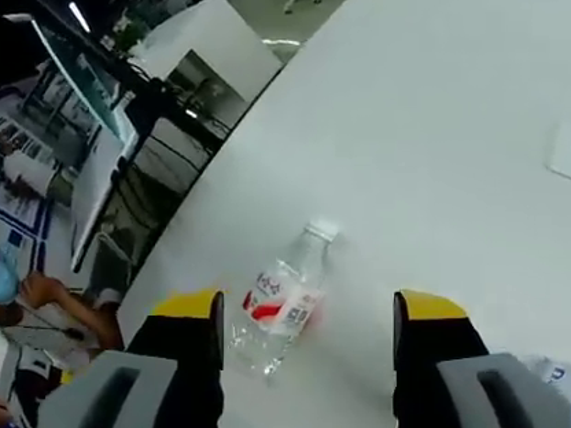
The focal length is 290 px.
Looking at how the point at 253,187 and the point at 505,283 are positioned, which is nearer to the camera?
the point at 505,283

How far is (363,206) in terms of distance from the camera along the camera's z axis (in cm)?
28.9

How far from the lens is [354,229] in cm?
28.4

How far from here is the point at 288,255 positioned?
0.260m

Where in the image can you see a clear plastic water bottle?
(283, 298)

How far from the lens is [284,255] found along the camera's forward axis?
10.33 inches

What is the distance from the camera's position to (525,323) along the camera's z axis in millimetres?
156

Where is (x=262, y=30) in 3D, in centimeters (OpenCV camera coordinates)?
(-24.6, -177.5, 242.3)

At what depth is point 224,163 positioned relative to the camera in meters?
0.468

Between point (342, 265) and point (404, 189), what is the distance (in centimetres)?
9.5

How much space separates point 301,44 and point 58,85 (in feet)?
12.941

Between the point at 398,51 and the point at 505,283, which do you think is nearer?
the point at 505,283

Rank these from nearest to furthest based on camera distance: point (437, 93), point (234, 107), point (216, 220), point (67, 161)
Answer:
point (437, 93) < point (216, 220) < point (234, 107) < point (67, 161)

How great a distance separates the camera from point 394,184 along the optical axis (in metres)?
0.276

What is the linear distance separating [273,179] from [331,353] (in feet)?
0.757

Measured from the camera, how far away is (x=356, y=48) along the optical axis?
391 mm

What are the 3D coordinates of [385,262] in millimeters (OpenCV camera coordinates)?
(89, 47, 252)

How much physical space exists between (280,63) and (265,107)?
174.0 cm
